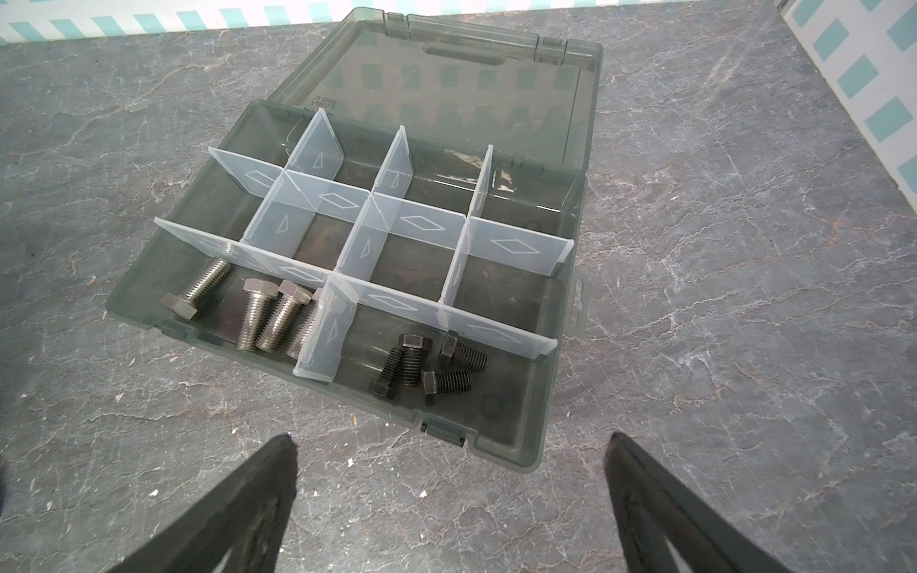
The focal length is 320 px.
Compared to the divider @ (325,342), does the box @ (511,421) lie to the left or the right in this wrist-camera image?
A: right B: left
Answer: A
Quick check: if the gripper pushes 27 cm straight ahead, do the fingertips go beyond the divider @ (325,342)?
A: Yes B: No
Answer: A
